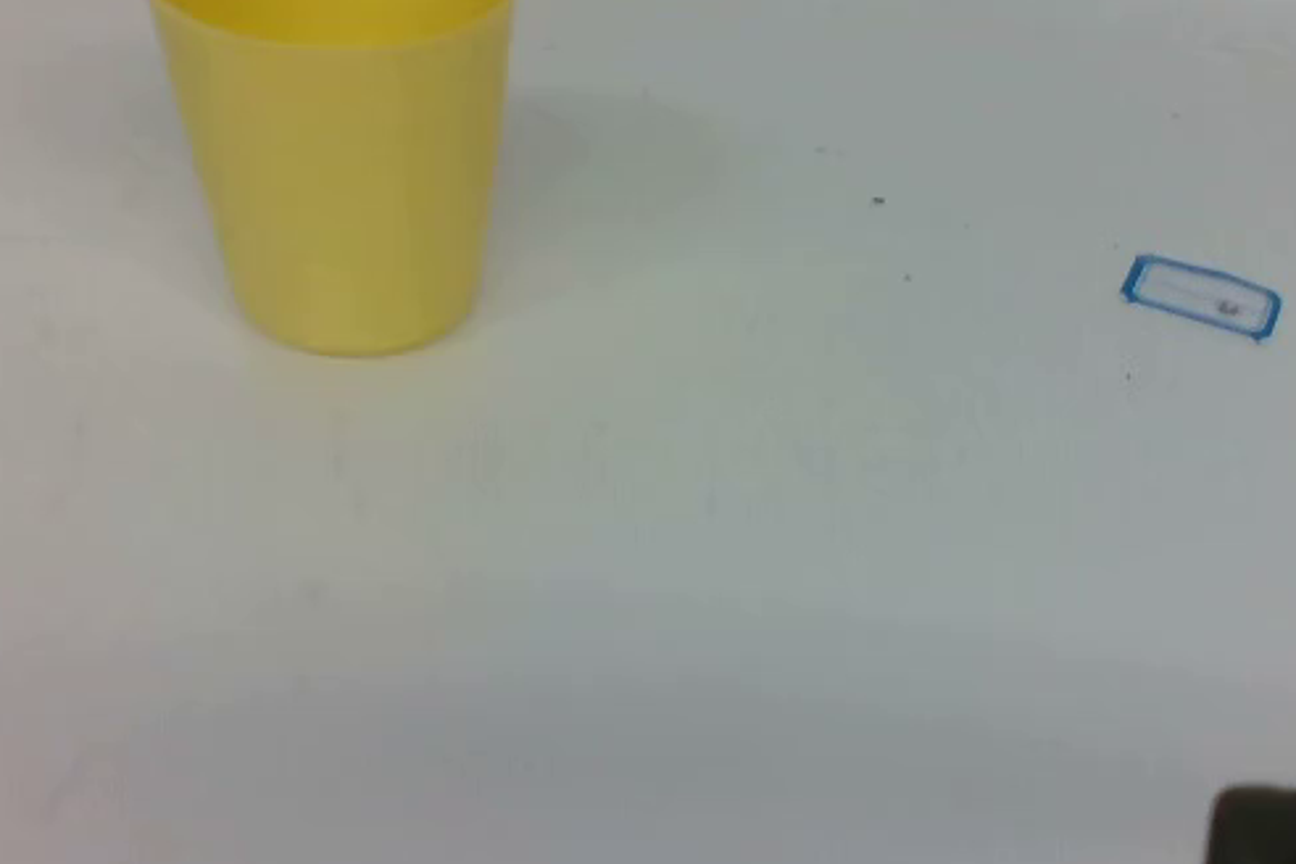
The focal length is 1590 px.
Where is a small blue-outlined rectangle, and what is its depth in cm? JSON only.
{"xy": [1210, 296], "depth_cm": 41.9}
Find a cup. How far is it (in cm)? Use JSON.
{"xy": [333, 25], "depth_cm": 38.4}
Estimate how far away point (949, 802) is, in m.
0.297
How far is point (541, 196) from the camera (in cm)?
43.2
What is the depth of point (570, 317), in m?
0.394
